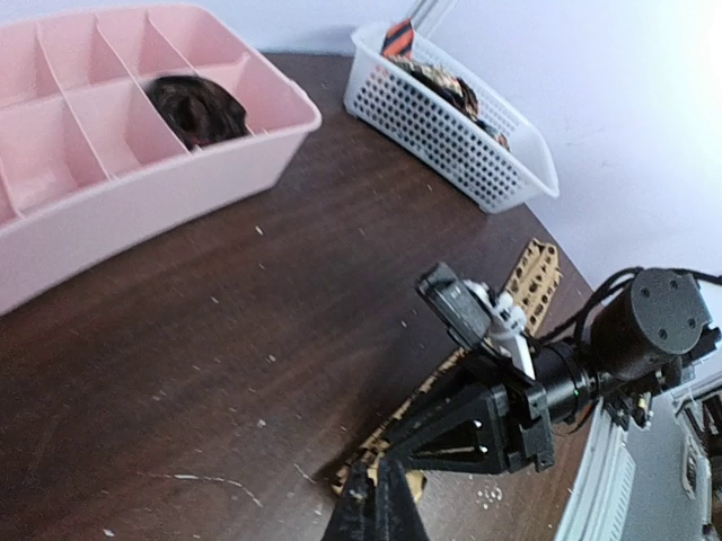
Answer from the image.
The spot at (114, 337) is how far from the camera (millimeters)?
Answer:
202
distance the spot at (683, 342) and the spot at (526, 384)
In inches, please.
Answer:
4.0
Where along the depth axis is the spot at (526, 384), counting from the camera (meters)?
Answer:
0.215
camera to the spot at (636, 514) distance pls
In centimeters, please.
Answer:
37.3
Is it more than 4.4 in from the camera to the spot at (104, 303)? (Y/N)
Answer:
Y
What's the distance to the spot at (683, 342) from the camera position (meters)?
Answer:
0.166
